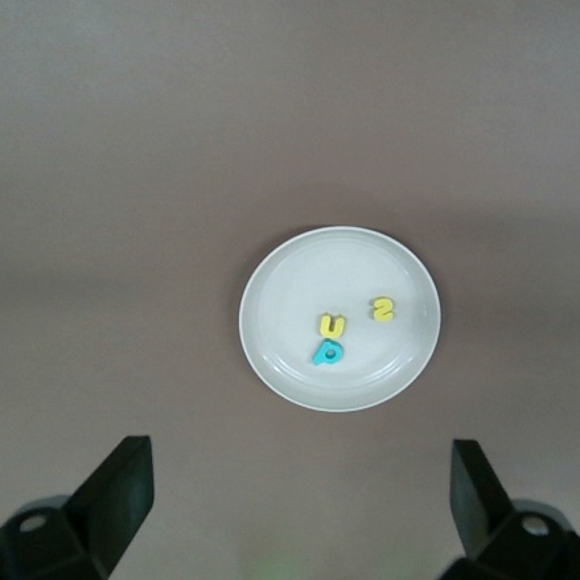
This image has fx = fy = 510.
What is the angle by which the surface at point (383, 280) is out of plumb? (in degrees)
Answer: 88
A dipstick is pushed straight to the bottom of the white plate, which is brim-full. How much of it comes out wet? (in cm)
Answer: 1.8
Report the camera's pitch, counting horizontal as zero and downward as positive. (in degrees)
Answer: 70
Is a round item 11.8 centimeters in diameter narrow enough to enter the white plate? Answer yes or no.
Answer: yes
